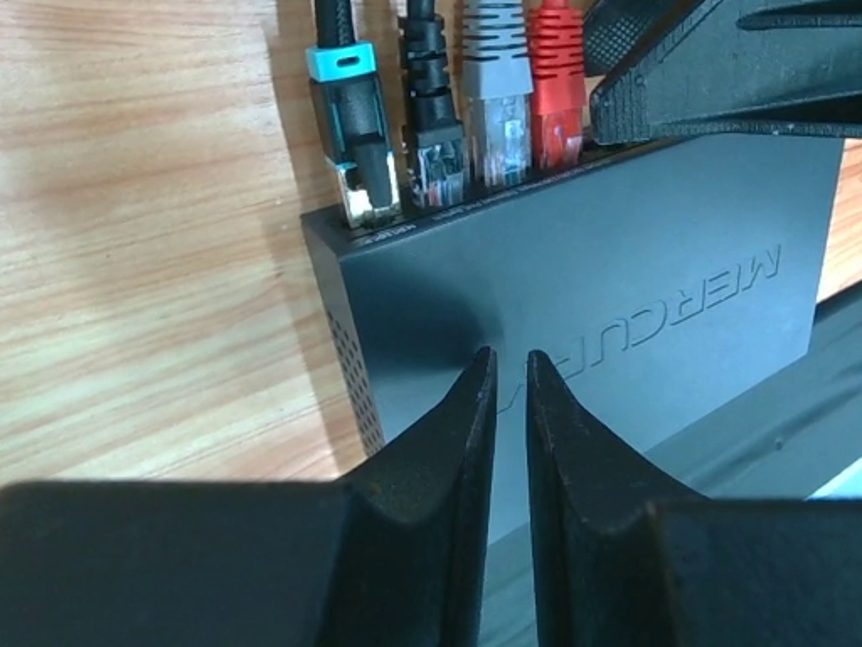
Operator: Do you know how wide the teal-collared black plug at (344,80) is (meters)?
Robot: 0.013 meters.
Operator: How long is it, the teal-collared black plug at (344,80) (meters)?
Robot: 0.034 meters.
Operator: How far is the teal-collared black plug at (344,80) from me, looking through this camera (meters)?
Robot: 0.118 meters.
